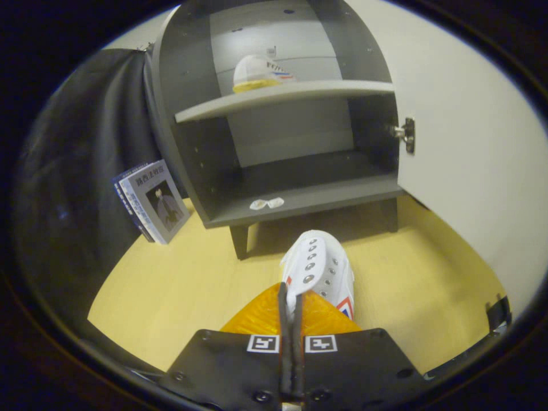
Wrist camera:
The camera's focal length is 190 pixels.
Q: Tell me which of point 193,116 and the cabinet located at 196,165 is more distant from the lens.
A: cabinet located at 196,165
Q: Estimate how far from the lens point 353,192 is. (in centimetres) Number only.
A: 28.0
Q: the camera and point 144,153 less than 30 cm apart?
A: No.
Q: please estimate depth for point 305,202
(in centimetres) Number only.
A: 28.0
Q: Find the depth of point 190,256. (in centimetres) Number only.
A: 41.3
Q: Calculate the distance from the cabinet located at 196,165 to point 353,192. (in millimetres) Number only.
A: 259
